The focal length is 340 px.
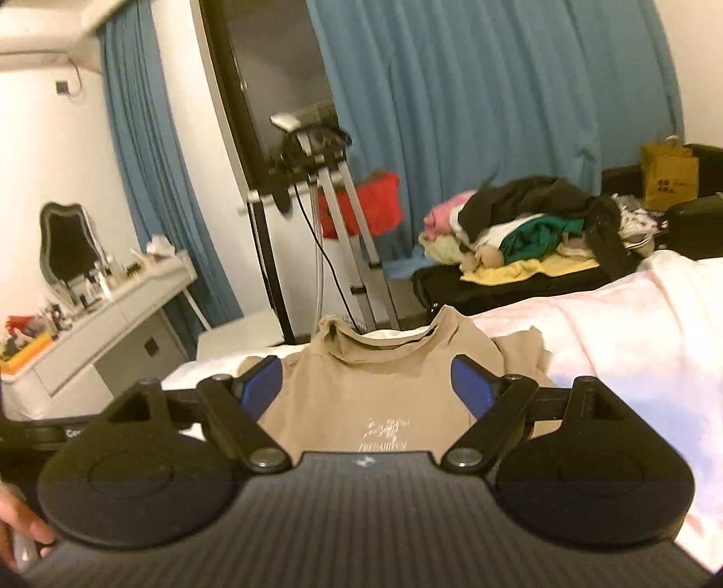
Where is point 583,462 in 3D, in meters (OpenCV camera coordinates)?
(0.042, 0.034, 0.049)

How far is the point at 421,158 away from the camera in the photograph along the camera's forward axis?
1312 millimetres

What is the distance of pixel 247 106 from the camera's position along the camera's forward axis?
4.739ft

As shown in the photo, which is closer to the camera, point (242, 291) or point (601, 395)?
point (601, 395)

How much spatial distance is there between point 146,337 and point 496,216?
5.578 feet

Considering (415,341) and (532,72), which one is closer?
(415,341)

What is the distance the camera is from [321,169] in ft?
3.029

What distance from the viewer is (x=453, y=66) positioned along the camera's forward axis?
1120 millimetres

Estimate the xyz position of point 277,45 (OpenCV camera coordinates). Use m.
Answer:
(-0.453, -1.199, 1.326)

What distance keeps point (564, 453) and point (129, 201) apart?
1.983m

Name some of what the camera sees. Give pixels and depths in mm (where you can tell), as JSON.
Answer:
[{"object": "white desk", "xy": [113, 303], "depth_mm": 1060}, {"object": "silver stand", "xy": [340, 221], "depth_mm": 1030}, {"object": "red cloth", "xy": [375, 208], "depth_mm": 1122}, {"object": "tan shirt", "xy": [362, 398], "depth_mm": 406}, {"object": "brown paper bag", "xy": [669, 174]}]

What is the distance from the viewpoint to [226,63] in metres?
1.349

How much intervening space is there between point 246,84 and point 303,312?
1.220 m

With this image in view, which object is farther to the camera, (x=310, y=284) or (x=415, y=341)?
(x=310, y=284)

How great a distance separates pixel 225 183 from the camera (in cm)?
153.5

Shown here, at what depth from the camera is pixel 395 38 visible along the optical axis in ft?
3.625

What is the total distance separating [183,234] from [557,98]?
1930 mm

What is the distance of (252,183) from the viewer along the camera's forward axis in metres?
1.557
